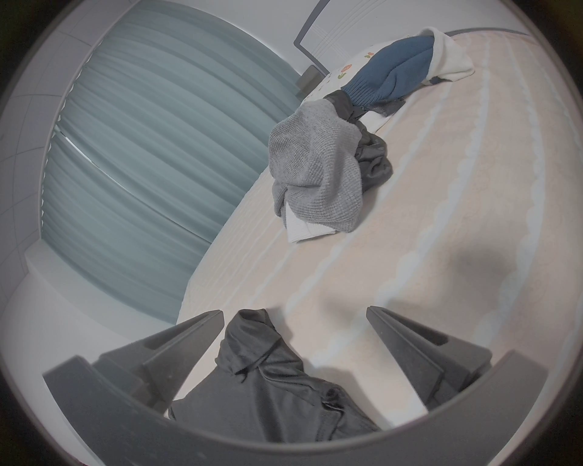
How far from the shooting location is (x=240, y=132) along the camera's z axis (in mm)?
1092

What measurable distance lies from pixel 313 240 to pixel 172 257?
1.683 m

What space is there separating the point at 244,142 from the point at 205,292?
44.58 inches

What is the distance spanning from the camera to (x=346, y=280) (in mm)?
147

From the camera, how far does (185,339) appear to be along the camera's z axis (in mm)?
52

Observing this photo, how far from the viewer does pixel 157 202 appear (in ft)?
3.624

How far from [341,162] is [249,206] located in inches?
23.81

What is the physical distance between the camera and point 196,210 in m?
1.248

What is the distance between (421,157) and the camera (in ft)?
0.464

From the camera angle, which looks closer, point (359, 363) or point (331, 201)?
point (359, 363)

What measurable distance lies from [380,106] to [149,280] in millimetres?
2258

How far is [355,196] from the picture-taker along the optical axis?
144 mm

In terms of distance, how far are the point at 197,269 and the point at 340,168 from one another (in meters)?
1.242

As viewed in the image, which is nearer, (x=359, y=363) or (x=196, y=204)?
(x=359, y=363)

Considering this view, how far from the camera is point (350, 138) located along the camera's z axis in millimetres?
163

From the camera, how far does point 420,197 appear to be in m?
0.126

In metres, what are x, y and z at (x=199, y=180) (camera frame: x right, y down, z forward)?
(-0.764, -0.441, 1.155)

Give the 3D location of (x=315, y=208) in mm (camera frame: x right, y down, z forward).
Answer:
(26, -26, 159)

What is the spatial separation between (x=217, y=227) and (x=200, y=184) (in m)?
0.415

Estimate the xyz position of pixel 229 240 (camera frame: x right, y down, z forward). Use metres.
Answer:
(-0.266, 0.032, 0.652)

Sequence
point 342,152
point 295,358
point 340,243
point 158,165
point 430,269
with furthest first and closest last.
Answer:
point 158,165 → point 340,243 → point 342,152 → point 295,358 → point 430,269

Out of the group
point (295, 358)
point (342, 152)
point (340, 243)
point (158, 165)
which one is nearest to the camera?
point (295, 358)

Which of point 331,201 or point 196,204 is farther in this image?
point 196,204
